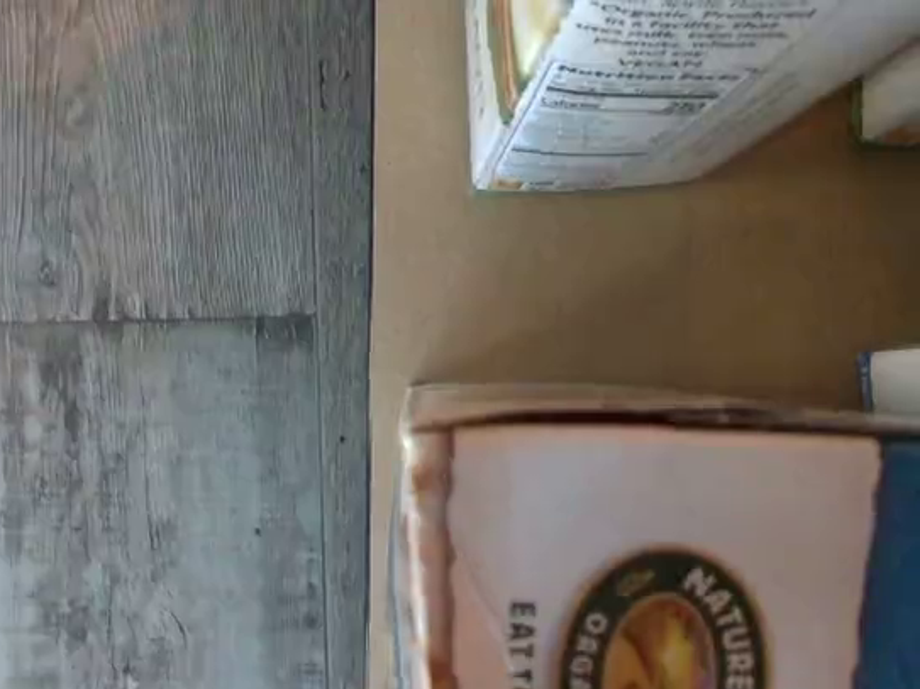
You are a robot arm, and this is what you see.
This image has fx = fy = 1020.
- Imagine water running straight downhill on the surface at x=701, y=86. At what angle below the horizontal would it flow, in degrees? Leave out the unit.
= 90
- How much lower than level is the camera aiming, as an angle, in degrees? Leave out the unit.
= 87
